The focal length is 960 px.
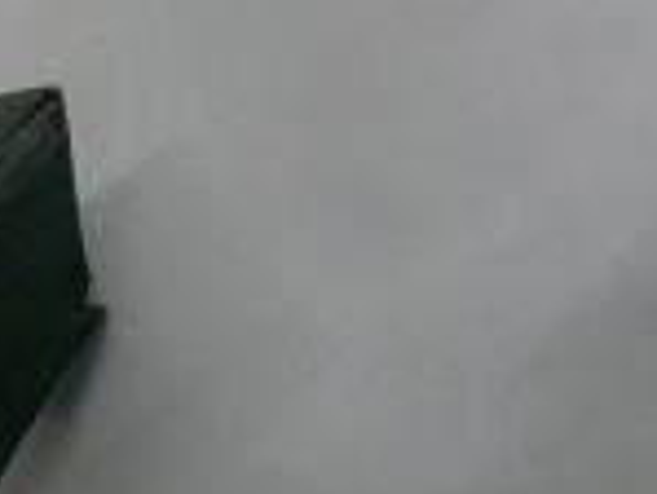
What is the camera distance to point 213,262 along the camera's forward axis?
107 mm

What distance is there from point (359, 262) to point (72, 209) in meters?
0.03

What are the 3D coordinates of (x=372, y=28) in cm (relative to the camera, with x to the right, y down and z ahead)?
(0.5, -2.7, 11.5)

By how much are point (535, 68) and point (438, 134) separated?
0.048 ft

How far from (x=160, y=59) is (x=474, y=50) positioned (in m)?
0.04

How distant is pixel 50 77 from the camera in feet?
0.38

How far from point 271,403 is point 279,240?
0.02 metres

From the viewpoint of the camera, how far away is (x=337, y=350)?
103 mm

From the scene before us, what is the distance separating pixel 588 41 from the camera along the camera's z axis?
0.370 feet

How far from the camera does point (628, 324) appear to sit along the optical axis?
10.2cm

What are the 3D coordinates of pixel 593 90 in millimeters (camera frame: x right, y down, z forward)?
(32, -19, 111)

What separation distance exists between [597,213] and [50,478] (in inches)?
2.52

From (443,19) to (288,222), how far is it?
0.03 metres

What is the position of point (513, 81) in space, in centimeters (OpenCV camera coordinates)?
(2.2, -2.0, 11.2)

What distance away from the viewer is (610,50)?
112 millimetres

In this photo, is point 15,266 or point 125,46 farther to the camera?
point 125,46

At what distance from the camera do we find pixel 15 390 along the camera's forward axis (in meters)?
0.08

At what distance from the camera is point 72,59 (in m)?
0.12

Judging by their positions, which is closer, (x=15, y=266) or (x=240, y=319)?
(x=15, y=266)

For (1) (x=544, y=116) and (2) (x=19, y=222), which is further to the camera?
(1) (x=544, y=116)

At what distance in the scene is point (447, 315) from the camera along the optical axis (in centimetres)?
10.4
